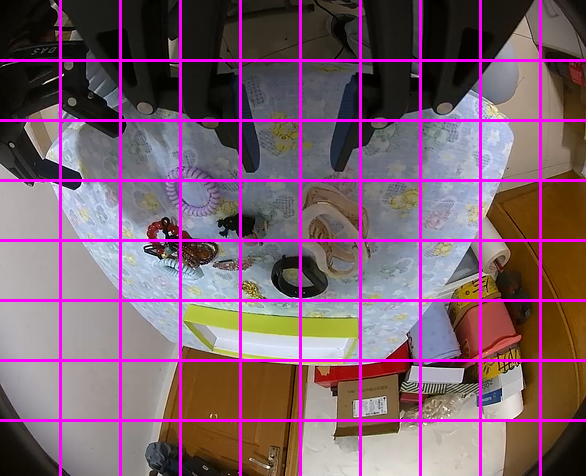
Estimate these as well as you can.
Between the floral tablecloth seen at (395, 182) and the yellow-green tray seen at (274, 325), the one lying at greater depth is the yellow-green tray.
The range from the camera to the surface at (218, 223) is 20.6 cm.
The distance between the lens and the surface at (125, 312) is 102.2 cm.
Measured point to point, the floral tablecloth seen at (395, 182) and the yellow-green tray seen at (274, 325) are 25.3 cm apart.
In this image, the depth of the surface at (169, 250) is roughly 22.7 cm.
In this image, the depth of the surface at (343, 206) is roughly 16.7 cm.
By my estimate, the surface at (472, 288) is 62.3 cm from the camera.
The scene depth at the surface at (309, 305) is 29.1 cm.
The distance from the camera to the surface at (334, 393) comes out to 81.0 cm.
